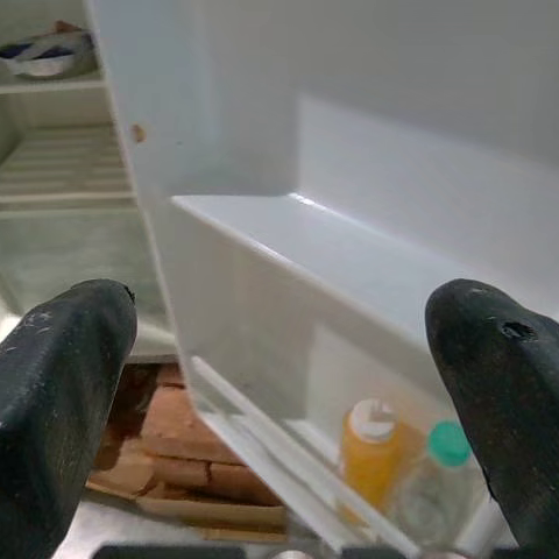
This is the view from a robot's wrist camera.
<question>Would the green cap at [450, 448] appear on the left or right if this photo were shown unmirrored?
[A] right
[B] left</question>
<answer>A</answer>
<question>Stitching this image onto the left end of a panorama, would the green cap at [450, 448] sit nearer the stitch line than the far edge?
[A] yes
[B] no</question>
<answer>A</answer>
